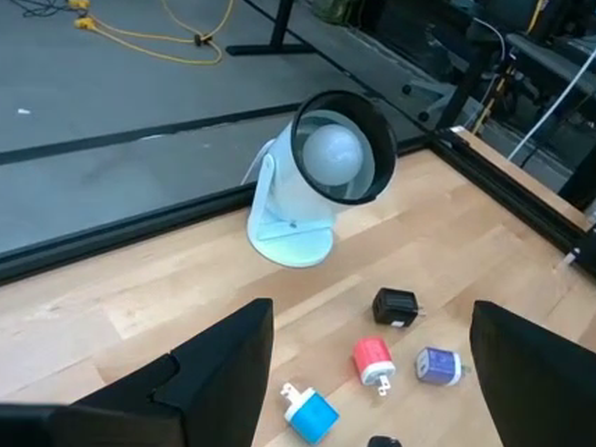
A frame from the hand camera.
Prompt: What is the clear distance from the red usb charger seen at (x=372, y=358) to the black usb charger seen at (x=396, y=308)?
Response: About 4.5 cm

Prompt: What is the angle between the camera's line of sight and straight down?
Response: About 50°

